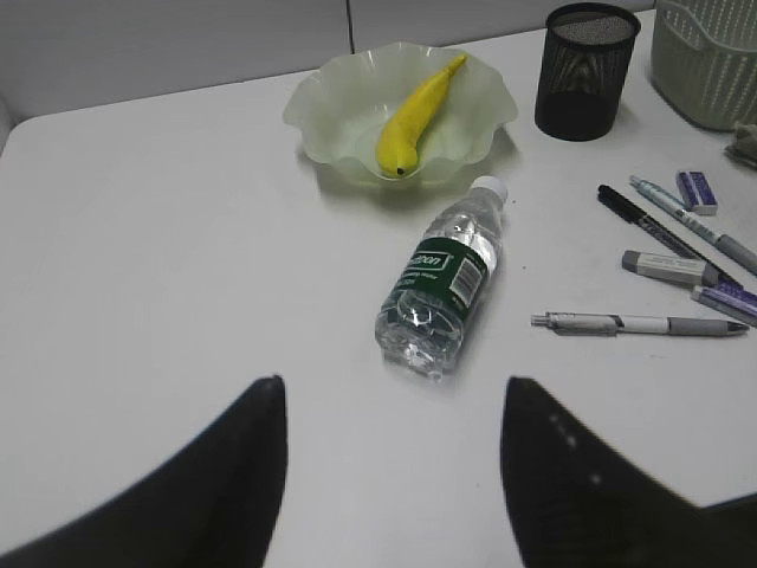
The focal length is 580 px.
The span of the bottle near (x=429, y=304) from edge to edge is 55 millimetres.
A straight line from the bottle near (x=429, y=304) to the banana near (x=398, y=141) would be 175 millimetres long.
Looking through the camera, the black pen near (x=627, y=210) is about 488 millimetres away.
